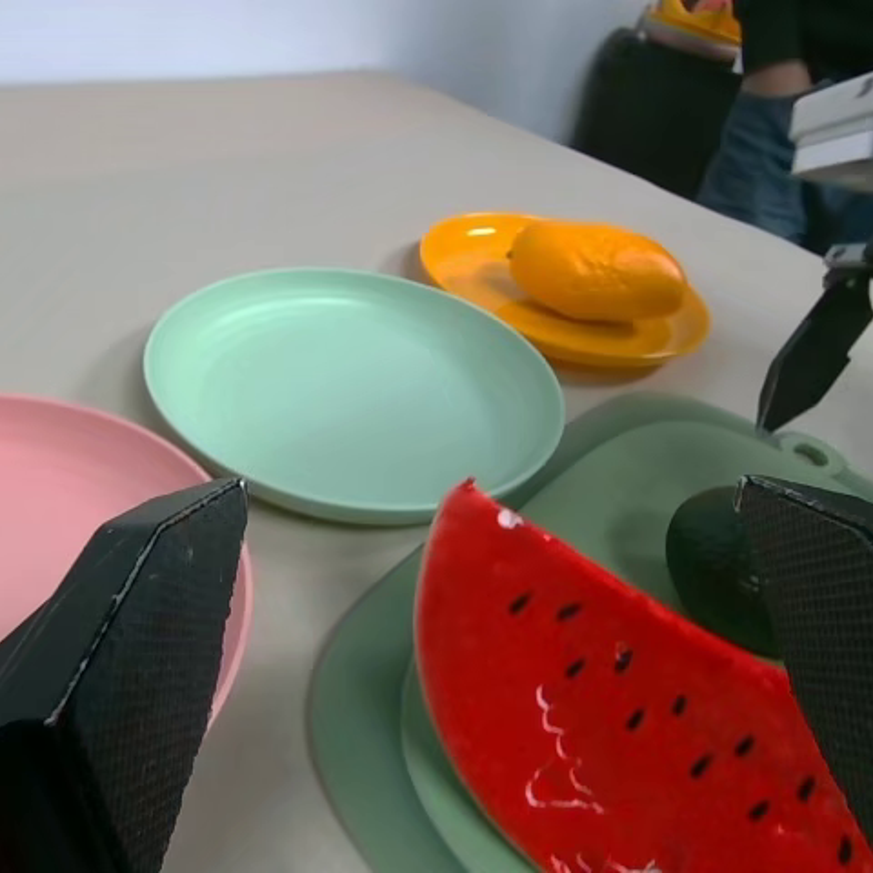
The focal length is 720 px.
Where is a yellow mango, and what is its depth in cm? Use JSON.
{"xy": [599, 268], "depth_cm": 42.1}
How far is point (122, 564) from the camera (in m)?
0.07
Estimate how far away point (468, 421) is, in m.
0.34
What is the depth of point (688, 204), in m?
0.76
